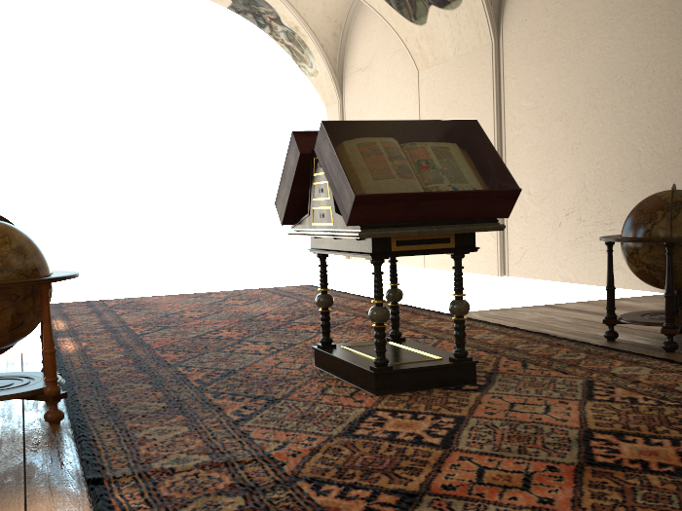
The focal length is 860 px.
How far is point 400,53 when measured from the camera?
1947 centimetres

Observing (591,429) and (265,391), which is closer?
(591,429)

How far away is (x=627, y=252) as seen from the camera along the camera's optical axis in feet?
25.7

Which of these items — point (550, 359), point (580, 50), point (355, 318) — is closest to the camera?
point (550, 359)

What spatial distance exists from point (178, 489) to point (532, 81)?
39.4ft

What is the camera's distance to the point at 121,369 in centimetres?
750

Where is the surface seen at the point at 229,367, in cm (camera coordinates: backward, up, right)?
(-740, -97, -96)

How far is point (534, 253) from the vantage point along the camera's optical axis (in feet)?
48.9

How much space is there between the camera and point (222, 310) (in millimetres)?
11802

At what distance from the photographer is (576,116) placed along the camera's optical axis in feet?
44.7

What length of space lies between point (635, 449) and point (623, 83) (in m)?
9.12

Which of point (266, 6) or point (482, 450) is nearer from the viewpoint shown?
point (482, 450)

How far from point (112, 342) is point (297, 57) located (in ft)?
52.2

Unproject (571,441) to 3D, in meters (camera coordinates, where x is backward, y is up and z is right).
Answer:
(-4.70, -1.01, 1.25)

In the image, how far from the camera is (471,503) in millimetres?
3779

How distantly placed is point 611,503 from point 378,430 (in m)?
1.67

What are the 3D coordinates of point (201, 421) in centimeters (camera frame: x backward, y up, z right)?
(-548, -107, -90)

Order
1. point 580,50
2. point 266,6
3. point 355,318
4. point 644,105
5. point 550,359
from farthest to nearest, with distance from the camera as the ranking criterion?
point 266,6 → point 580,50 → point 644,105 → point 355,318 → point 550,359

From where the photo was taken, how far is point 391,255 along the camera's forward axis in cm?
601

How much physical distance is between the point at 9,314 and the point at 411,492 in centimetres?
305

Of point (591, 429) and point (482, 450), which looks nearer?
point (482, 450)

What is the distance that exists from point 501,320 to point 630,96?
4.55 metres

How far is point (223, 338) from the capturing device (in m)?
9.18
